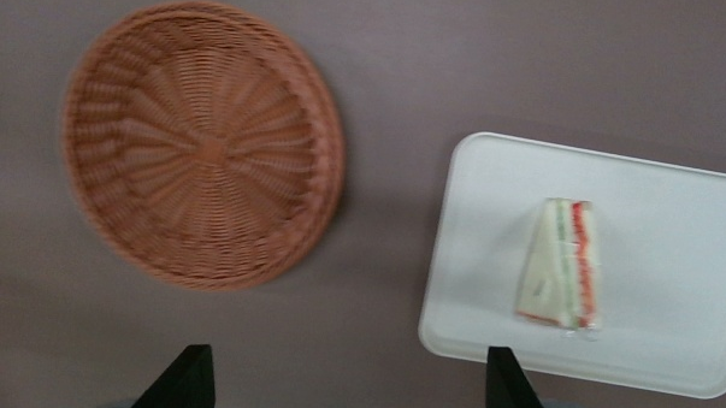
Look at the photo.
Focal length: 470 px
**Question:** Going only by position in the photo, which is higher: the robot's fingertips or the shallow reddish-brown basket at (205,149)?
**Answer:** The shallow reddish-brown basket at (205,149)

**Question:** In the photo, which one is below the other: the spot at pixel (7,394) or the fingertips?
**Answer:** The spot at pixel (7,394)

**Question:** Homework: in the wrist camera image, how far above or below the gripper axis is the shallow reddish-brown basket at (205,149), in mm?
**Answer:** Up: 52 mm

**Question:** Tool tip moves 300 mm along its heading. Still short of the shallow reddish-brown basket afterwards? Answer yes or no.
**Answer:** Yes

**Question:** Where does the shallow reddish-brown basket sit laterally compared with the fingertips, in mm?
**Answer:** Left: 187 mm

